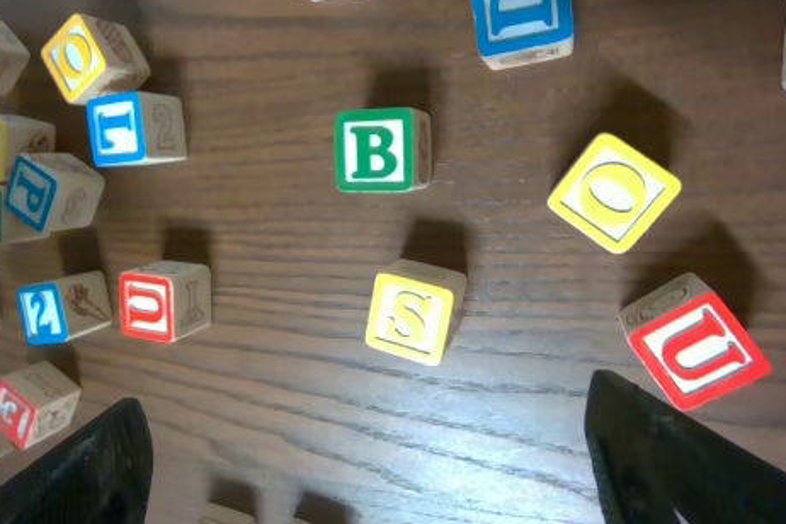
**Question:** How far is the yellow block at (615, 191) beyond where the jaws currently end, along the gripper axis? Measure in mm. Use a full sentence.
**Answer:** The approach depth from the fingertips to the yellow block at (615, 191) is about 93 mm.

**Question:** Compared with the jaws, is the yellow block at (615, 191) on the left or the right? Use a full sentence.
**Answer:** From the hand's current position, the yellow block at (615, 191) is to the right.

